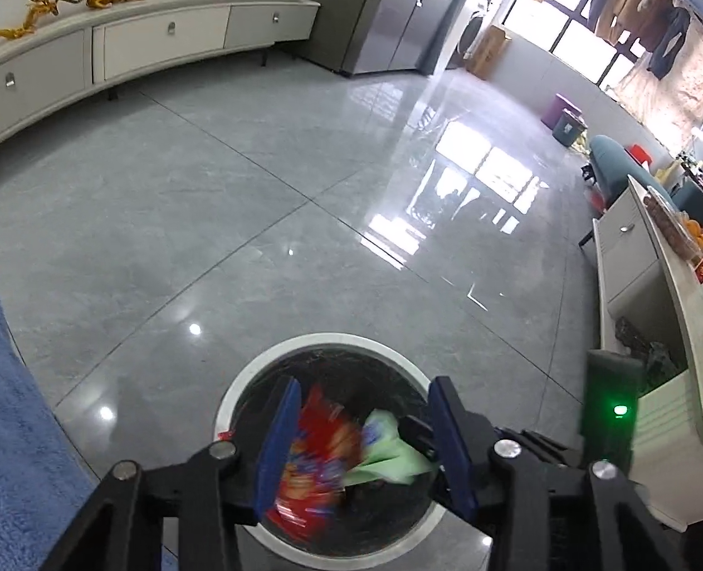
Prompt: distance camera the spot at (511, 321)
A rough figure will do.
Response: Roughly 86 centimetres from the viewpoint.

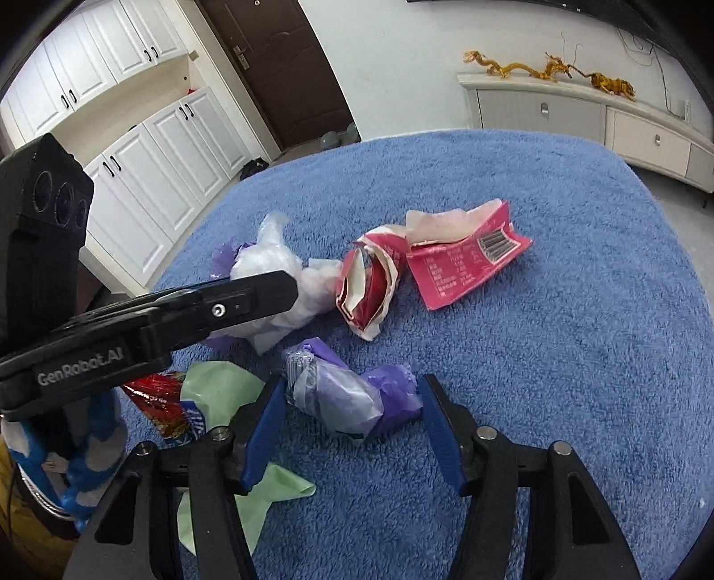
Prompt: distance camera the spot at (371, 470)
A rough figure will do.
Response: Roughly 10 centimetres from the viewpoint.

